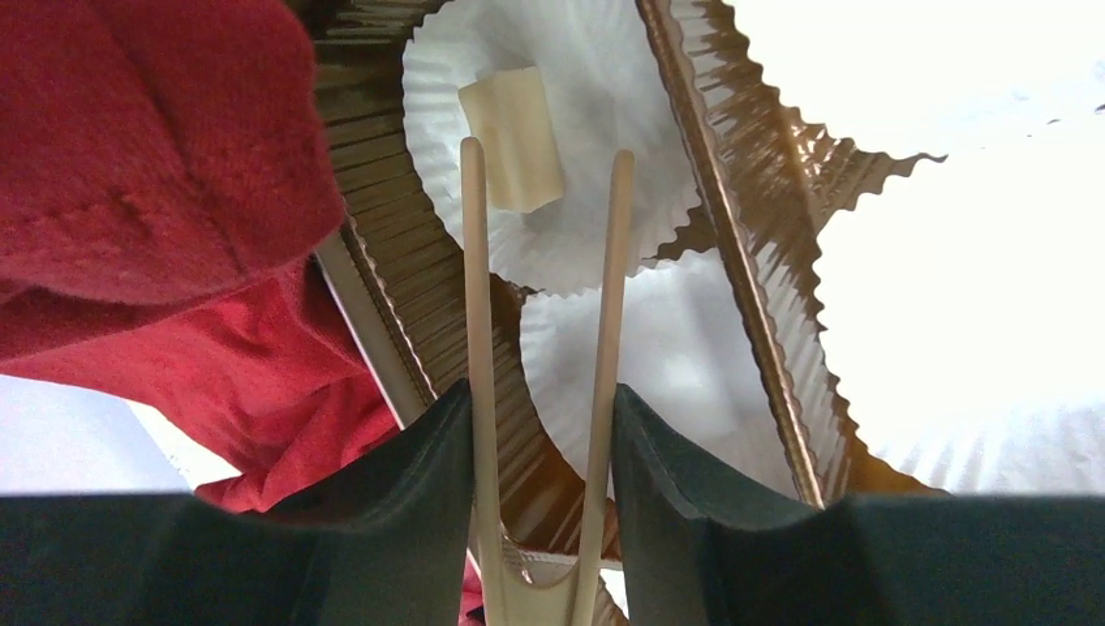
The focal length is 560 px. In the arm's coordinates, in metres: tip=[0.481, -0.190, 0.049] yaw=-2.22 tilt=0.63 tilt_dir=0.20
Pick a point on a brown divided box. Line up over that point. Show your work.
Brown divided box: at (781, 175)
Going straight down, the gripper lands at: (597, 339)
Gap right in the picture ≈ 0.046 m
Gap up in the picture ≈ 0.059 m
Picture right, in the arm's axes = (cos(yaw), sin(yaw)) = (cos(-2.22), sin(-2.22)) = (-0.605, -0.797)
Picture up, in the arm's axes = (-sin(yaw), cos(yaw)) = (0.797, -0.605)
Move = gap right × picture right + gap up × picture up = 0.046 × (-0.605, -0.797) + 0.059 × (0.797, -0.605) = (0.019, -0.072) m
New position = tip + move = (0.481, -0.190) + (0.019, -0.072) = (0.500, -0.262) m
Length of the move = √(0.019² + (-0.072)²) = 0.074 m
Lined up before the move (within 0.02 m)? 0.074 ≥ 0.02, so no
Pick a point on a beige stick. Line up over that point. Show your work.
Beige stick: at (619, 218)
Going straight down, the gripper lands at: (597, 339)
Gap right in the picture ≈ 0.012 m
Gap up in the picture ≈ 0.045 m
Picture right, in the arm's axes = (cos(yaw), sin(yaw)) = (cos(-2.22), sin(-2.22)) = (-0.605, -0.797)
Picture up, in the arm's axes = (-sin(yaw), cos(yaw)) = (0.797, -0.605)
Move = gap right × picture right + gap up × picture up = 0.012 × (-0.605, -0.797) + 0.045 × (0.797, -0.605) = (0.029, -0.037) m
New position = tip + move = (0.481, -0.190) + (0.029, -0.037) = (0.510, -0.227) m
Length of the move = √(0.029² + (-0.037)²) = 0.047 m
Lined up before the move (within 0.02 m)? 0.047 ≥ 0.02, so no
